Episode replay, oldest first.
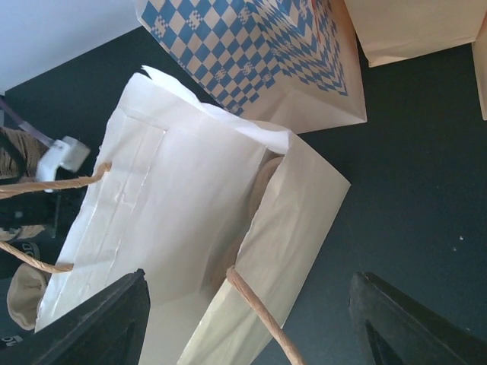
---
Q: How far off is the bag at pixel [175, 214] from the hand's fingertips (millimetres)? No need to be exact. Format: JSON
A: {"result_mm": 203}
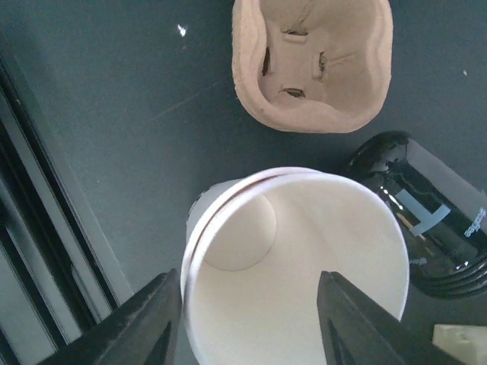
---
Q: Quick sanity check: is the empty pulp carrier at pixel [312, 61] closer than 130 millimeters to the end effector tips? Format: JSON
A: {"result": false}
